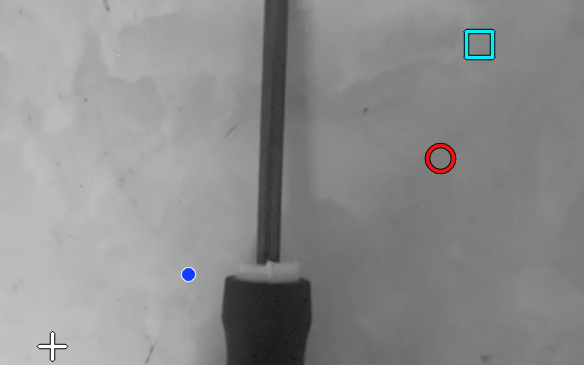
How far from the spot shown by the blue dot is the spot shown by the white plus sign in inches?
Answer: about 1.5in
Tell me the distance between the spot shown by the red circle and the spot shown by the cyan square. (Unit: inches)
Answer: about 0.8in
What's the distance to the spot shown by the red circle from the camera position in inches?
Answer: about 4.0in
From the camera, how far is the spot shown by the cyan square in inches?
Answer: about 4.0in
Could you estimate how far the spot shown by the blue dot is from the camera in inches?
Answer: about 4.0in
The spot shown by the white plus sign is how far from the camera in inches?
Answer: about 4.0in
